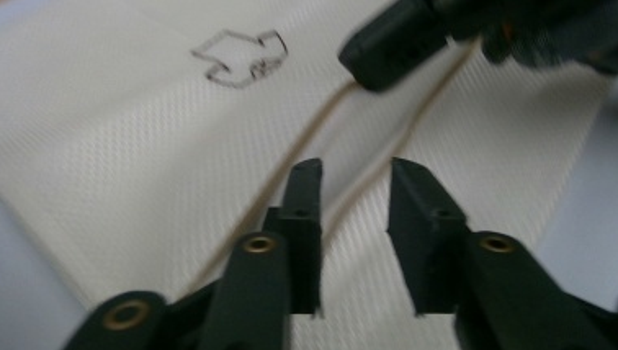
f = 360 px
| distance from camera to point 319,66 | 22.4 centimetres |
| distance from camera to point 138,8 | 28.5 centimetres |
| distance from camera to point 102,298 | 14.9 centimetres |
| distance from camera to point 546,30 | 11.6 centimetres |
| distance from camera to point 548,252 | 14.3 centimetres |
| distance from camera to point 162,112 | 20.8 centimetres |
